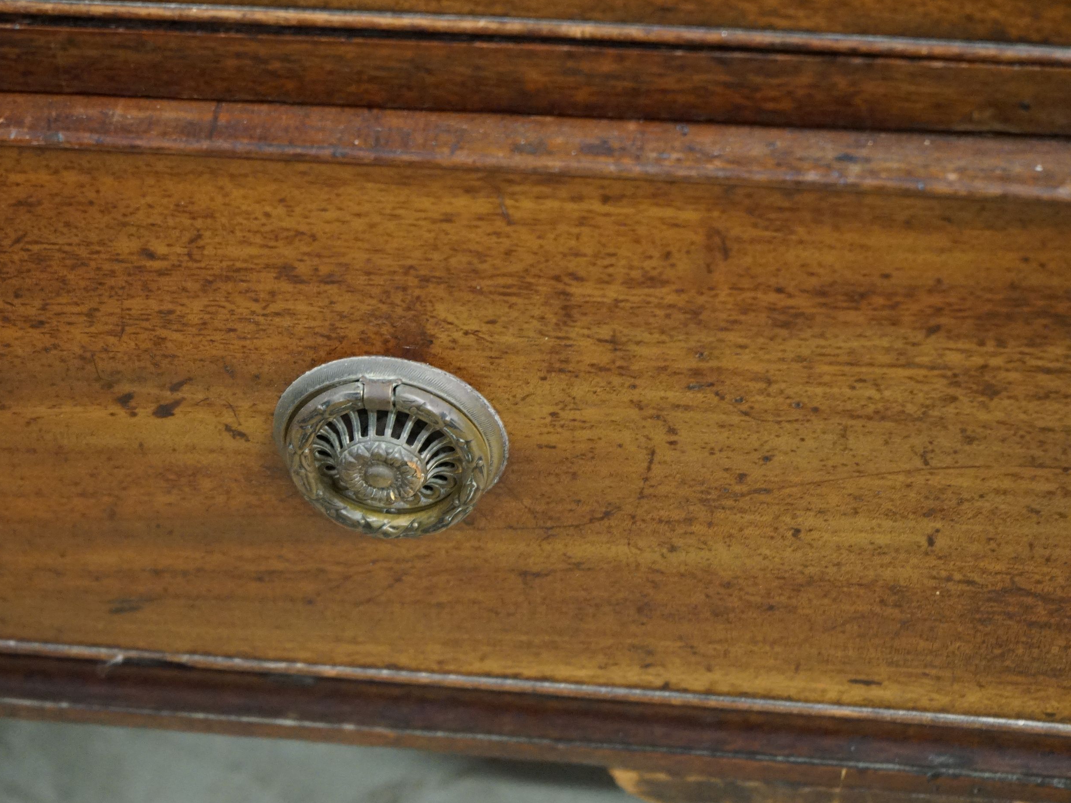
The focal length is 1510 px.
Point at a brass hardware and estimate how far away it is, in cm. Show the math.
Position in the image: (389, 445)
Edges: (274, 421), (504, 468)
Size in pixels = √((504 − 274)² + (468 − 421)²) = 235 px
True size ≈ 6.4 cm
Distance from the camera = focal length × true size ÷ size in pixels = 1510 × 6.4 ÷ 235 = 41.1 cm
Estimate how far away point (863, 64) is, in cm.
35.4
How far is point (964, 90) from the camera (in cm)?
35.4
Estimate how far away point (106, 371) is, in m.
0.427
